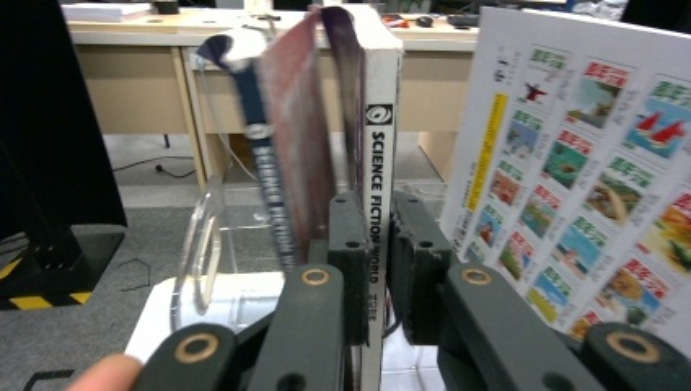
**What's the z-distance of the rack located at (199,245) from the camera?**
~9 inches

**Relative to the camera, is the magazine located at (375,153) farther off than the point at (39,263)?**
No

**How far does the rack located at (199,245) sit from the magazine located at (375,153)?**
~7 inches

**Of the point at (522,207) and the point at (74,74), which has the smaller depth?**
The point at (522,207)

